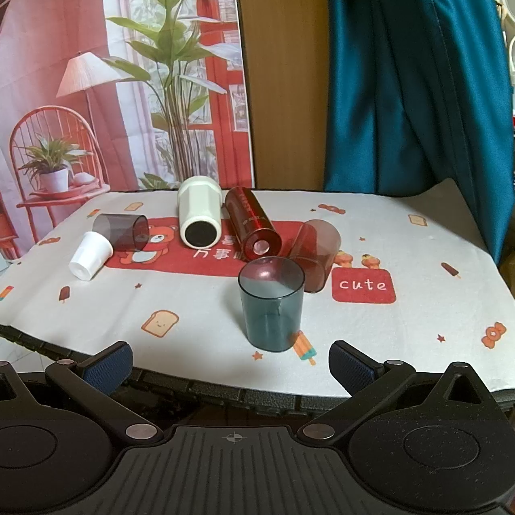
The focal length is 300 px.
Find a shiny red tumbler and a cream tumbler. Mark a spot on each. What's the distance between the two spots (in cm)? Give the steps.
Shiny red tumbler: at (252, 224), depth: about 46.1 cm
Cream tumbler: at (199, 218), depth: about 47.8 cm
Gap across the image: about 8.4 cm
Depth gap = 47.8 - 46.1 = 1.7 cm
Distance = sqrt(gap across the image^2 + depth gap^2) = sqrt(8.4^2 + 1.7^2) = 8.6 cm
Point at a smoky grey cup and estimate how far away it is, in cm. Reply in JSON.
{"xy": [121, 231], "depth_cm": 50.0}
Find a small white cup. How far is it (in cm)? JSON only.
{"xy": [90, 255], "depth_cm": 46.4}
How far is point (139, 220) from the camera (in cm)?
51.5
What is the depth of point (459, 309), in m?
0.341
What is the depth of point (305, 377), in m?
0.307
